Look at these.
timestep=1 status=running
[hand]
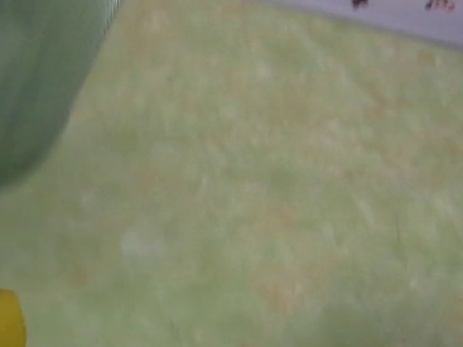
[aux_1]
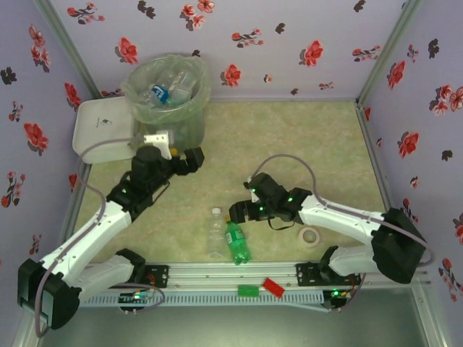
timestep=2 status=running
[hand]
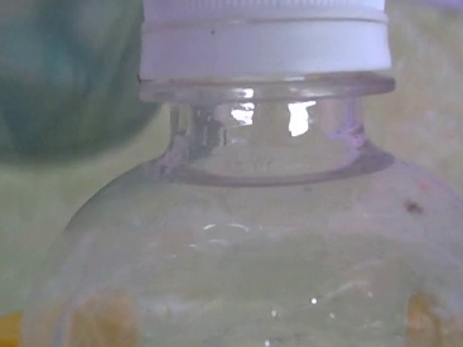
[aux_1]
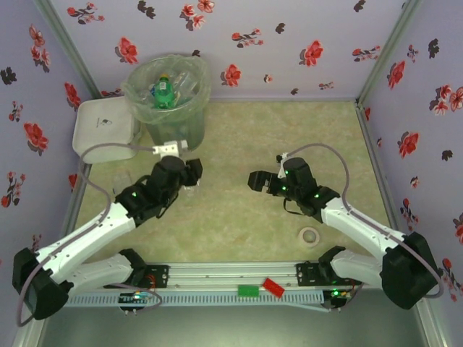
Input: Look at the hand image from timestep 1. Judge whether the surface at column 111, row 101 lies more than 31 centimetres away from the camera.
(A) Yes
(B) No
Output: A
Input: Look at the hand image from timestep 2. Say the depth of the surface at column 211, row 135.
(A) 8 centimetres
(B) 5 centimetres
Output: A
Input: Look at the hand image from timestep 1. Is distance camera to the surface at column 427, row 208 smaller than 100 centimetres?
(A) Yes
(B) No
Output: A
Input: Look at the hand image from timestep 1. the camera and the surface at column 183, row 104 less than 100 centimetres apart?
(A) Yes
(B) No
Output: A
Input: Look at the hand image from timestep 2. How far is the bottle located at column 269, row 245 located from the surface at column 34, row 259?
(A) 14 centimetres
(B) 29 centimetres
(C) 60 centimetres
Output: B
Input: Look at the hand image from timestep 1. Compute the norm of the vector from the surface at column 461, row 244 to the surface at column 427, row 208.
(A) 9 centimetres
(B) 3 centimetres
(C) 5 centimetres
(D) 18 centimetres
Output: C
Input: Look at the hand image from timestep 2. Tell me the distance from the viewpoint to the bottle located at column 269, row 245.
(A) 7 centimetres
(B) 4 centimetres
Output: A
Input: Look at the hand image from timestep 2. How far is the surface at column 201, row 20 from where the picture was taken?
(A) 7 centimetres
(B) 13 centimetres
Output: A
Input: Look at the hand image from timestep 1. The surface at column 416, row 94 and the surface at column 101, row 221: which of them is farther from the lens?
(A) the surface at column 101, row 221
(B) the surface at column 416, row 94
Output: B
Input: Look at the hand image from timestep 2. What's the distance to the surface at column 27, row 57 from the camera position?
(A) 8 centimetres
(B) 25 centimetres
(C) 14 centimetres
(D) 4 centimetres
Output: B
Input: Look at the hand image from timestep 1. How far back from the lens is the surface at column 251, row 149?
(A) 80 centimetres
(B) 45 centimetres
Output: B
